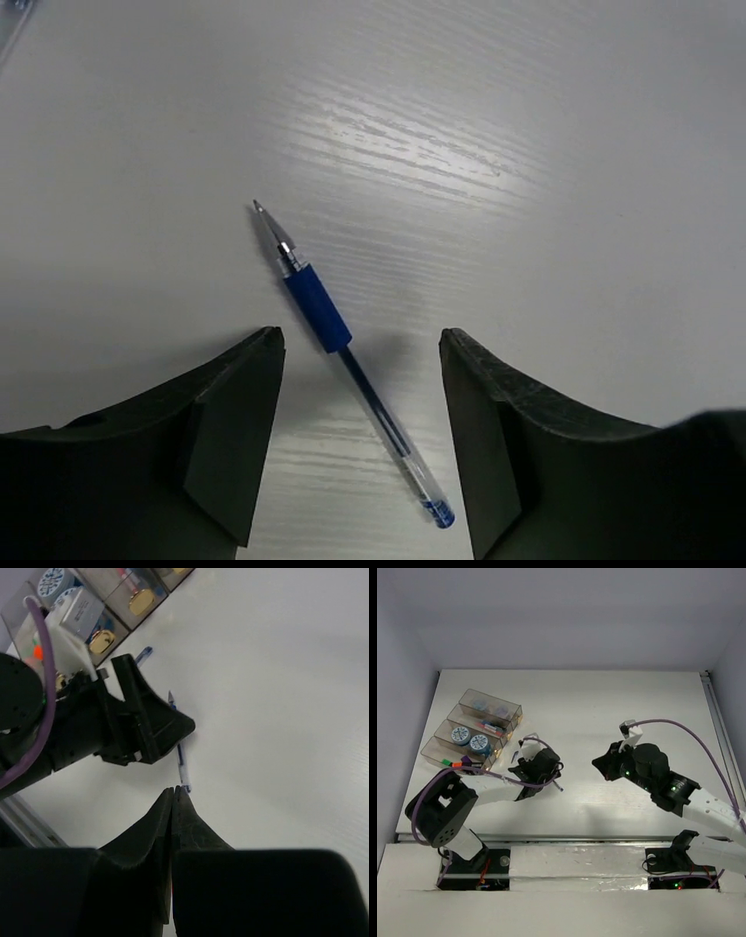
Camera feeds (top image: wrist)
In the left-right direction, how far is the slim blue pen at (316, 305) from the fingers? (Unit: centimetres)
Approximately 1.4 cm to the left.
Forward gap along the approach axis between gripper tips and the slim blue pen at (316, 305)? (Unit: centimetres)
It's 0.7 cm.
